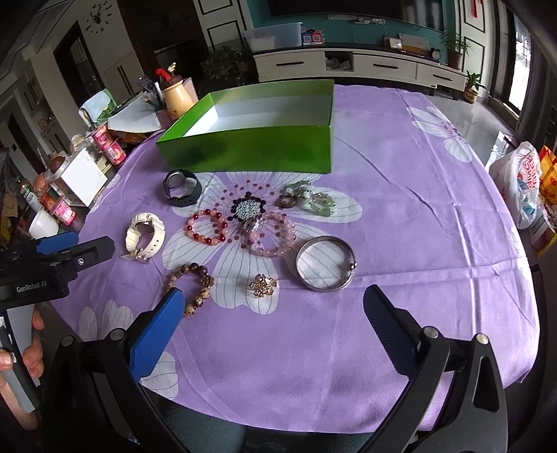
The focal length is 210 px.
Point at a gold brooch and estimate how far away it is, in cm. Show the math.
Location: (261, 285)
Opposite edges: (252, 281), (273, 292)
Size in the image = sqrt((273 - 252)^2 + (292 - 281)^2) = 24 px
Real size ≈ 2.2 cm
Depth = focal length * real size / size in the image = 210 * 2.2 / 24 = 19.3 cm
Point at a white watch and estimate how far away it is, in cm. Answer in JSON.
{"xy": [143, 253], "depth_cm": 23.7}
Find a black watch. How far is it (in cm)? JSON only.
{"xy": [186, 200], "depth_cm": 28.3}
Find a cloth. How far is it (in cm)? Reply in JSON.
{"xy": [296, 359], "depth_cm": 15.9}
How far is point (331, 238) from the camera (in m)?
0.218
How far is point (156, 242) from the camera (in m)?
0.240
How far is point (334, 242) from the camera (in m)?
0.219
